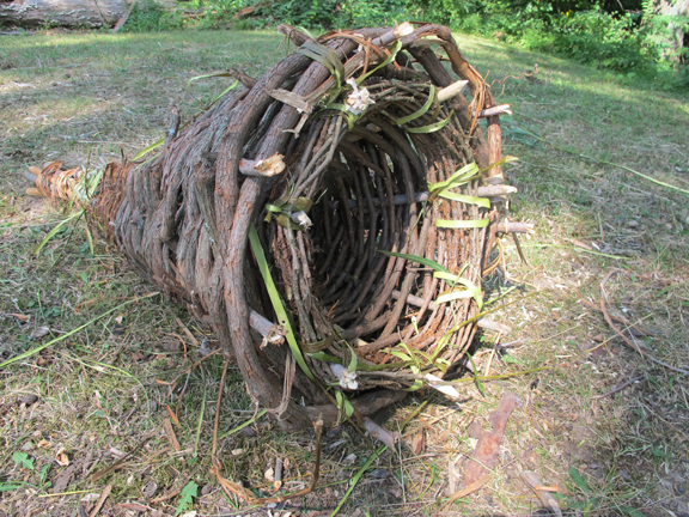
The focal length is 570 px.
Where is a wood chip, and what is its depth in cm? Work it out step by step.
Pixel: (468, 490)
Edge pixels: (440, 510), (489, 475)
Size in the image = sqrt((489 - 440)**2 + (510 - 475)**2) = 60 px
Physical size ~ 6.8 cm
Distance from the camera = focal length * physical size / size in the image = 570 * 6.8 / 60 = 64.6 cm
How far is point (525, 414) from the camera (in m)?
0.720
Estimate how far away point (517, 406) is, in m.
0.728
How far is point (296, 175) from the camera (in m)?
0.561
